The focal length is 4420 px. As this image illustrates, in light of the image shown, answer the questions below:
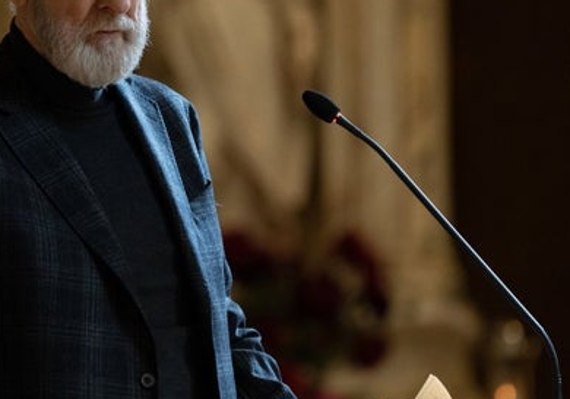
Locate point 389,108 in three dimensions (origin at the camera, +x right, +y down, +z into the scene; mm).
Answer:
(453, -393, 19181)

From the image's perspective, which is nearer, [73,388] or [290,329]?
[73,388]

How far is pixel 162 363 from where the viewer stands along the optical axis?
641 centimetres

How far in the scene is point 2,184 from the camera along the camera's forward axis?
6.42 metres

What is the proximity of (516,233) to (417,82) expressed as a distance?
0.79 metres

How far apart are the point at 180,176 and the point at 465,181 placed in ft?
42.3

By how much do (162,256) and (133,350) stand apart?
0.20 m

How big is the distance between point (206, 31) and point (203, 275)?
12360 millimetres

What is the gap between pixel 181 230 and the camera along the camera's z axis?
21.6ft

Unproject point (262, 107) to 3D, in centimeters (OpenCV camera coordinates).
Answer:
(-10, -40, 1914)

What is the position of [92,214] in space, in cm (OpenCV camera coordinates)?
(-28, 2, 647)

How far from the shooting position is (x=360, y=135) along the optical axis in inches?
258

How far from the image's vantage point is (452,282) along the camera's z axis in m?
19.1

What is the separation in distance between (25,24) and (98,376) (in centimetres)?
79

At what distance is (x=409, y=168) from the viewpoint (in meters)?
18.9

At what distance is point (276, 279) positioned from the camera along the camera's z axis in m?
17.8

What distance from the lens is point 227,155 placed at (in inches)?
749

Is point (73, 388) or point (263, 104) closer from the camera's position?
point (73, 388)

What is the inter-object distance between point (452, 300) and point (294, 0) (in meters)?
1.55

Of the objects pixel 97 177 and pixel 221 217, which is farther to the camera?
pixel 221 217

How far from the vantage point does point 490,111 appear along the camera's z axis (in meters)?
19.7
